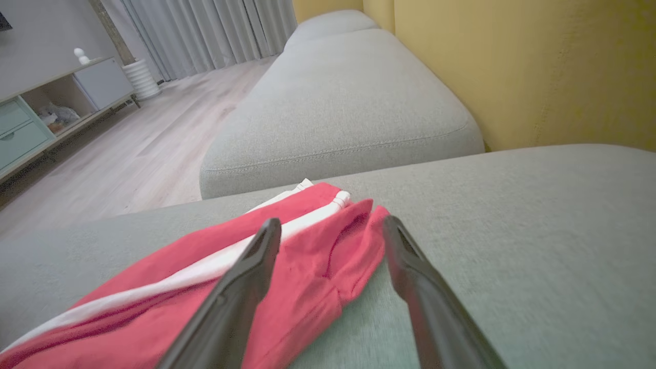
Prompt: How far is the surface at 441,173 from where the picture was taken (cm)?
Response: Its depth is about 28.9 cm.

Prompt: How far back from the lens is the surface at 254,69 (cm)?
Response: Close to 266.1 cm.

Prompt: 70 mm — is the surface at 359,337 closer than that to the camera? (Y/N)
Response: N.

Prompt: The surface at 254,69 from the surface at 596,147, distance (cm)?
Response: Straight line: 295.4 cm.

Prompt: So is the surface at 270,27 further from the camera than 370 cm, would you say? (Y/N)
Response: N.

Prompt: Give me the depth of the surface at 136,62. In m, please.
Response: Somewhere near 2.455 m.

